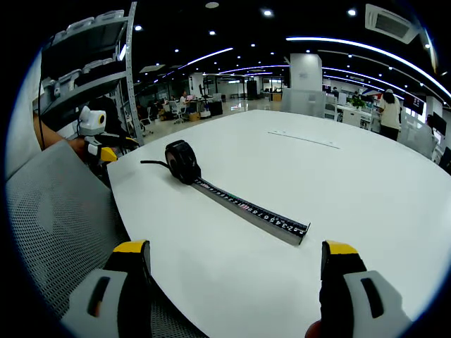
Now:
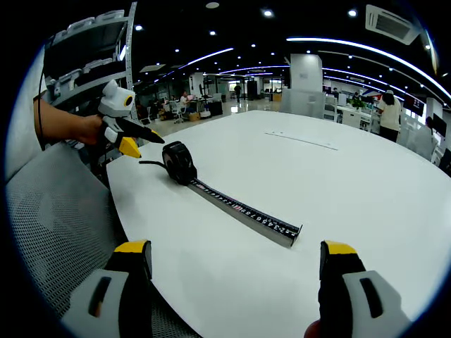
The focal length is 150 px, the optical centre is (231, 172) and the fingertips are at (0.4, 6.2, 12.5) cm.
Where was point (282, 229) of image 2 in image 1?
[290, 228]
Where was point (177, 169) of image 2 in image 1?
[180, 168]
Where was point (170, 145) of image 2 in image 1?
[173, 144]
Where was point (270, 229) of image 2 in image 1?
[278, 227]
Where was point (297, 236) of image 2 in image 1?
[305, 235]
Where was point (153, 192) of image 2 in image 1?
[155, 192]
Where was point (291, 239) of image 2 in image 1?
[299, 237]
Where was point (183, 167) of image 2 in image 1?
[187, 166]
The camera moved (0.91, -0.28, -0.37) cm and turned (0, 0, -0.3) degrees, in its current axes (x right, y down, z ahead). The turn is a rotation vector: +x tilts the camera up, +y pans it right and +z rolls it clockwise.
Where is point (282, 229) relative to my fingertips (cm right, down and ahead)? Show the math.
Same point in image 1: (290, 228)
Lens distortion: too large to triangulate
Depth ≈ 18.2 cm
Right of the camera ≈ 6.8 cm
Down from the camera ≈ 7.7 cm
From the fingertips = (right, down, depth) - fingertips = (6.8, 7.7, 18.2) - (0.4, 6.2, 12.5) = (6.4, 1.5, 5.7) cm
If I closed now, would that point be between the fingertips? no
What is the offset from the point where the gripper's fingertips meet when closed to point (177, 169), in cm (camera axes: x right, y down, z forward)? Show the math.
Same point in image 1: (180, 168)
Lens distortion: small
Corrected for the turn = (180, 168) rotated by (0, 0, 0.3) degrees = (180, 168)
Parallax in x = 180 - 177 = 3 px, too small to triangulate
Depth ≈ 30.1 cm
Right of the camera ≈ -11.5 cm
Down from the camera ≈ -0.6 cm
From the fingertips = (right, down, depth) - fingertips = (-11.5, -0.6, 30.1) - (0.4, 6.2, 12.5) = (-11.9, -6.8, 17.6) cm
If I closed now, would that point be between the fingertips? no
